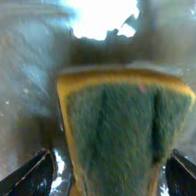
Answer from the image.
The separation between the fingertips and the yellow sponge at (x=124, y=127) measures 30 mm.
